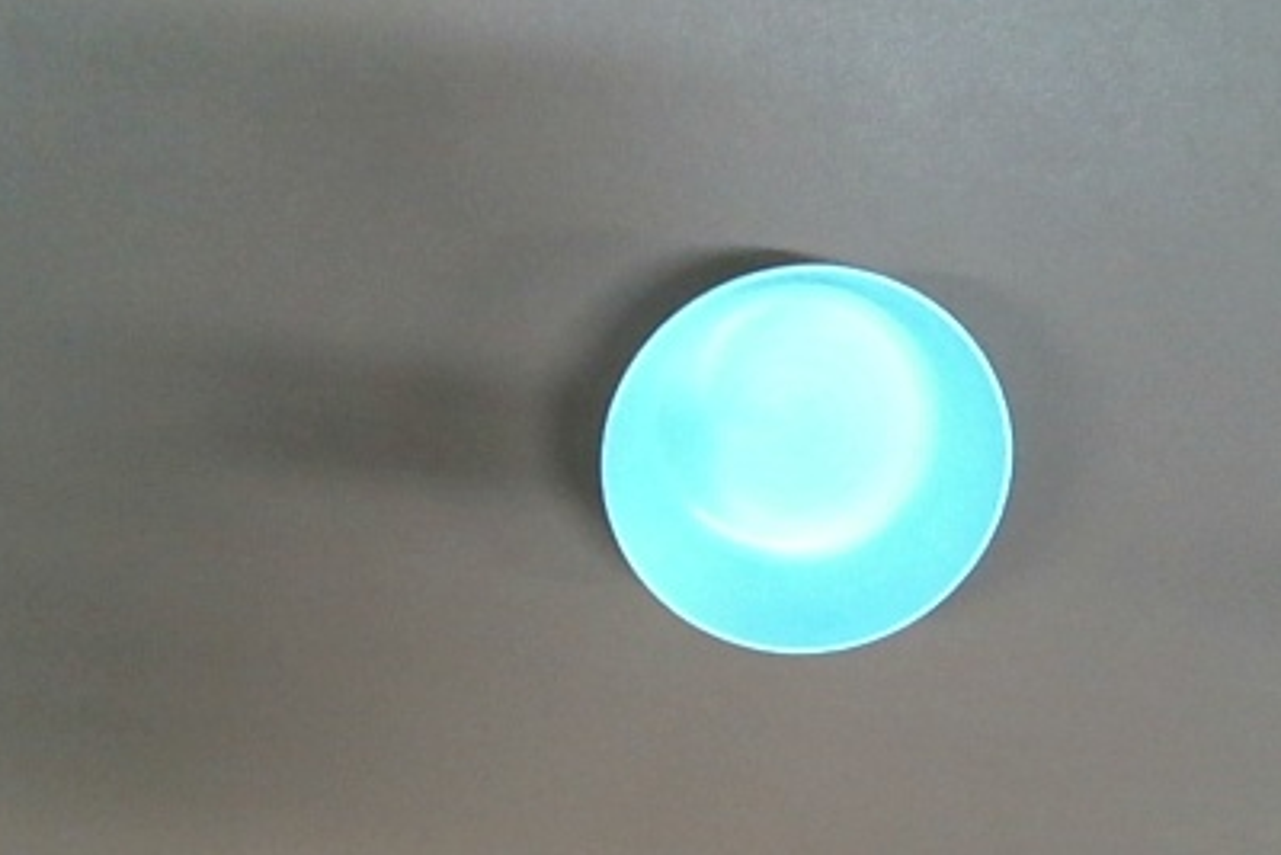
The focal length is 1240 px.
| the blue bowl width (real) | 12 centimeters |
